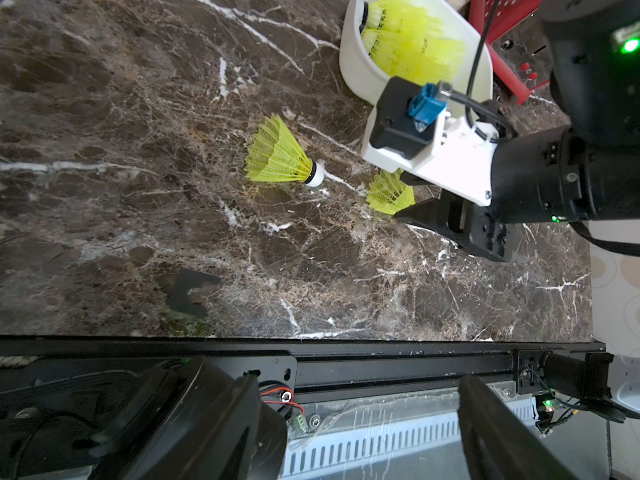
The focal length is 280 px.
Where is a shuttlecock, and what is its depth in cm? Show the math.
Position in the image: (277, 161)
Edge pixels: (259, 181), (300, 145)
Span in pixels = sqrt((300 - 259)**2 + (181 - 145)**2) = 55 px
True span ~ 5.1 cm
Depth = focal length * true span / span in pixels = 280 * 5.1 / 55 = 26.0 cm
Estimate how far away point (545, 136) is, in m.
0.17
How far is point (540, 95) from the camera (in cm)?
65.1
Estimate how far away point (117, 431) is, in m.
0.12
